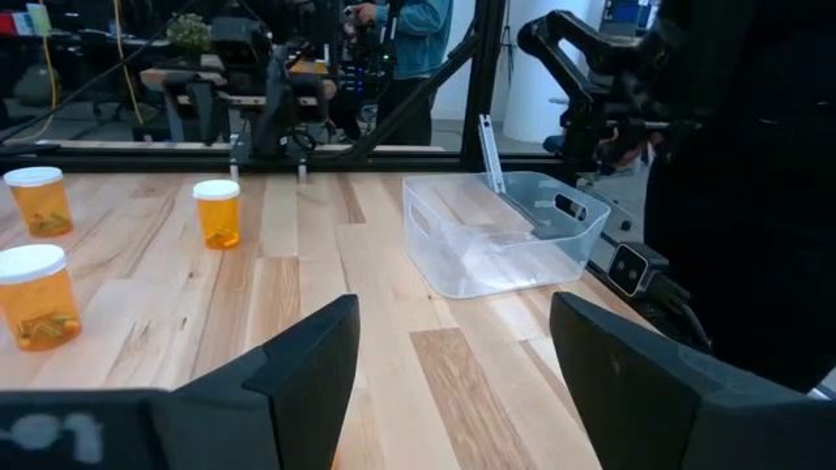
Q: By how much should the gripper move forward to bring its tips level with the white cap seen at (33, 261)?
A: 6.9 in
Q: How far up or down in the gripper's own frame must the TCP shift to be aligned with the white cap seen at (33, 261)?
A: down by 2.4 in
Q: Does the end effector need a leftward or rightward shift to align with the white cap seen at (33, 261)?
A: left
